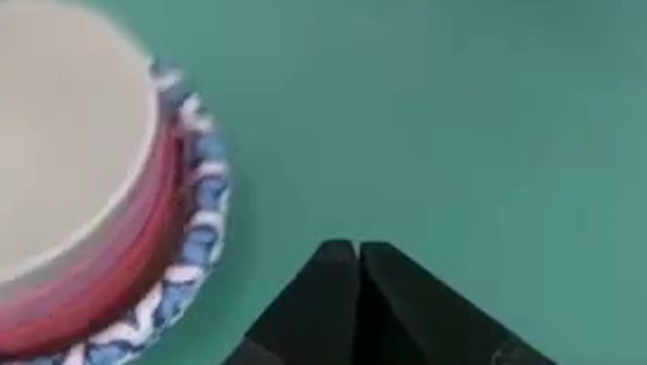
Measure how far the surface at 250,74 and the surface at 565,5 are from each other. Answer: Around 0.195 m.
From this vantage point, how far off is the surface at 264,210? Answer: Around 0.405 m.
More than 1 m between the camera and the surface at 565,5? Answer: Nope.
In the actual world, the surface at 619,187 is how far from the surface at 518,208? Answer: Around 0.053 m.
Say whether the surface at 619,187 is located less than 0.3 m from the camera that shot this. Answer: Nope.
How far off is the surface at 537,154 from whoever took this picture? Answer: Around 0.411 m.
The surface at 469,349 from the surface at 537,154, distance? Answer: Around 0.353 m.
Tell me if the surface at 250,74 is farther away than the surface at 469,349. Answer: Yep.
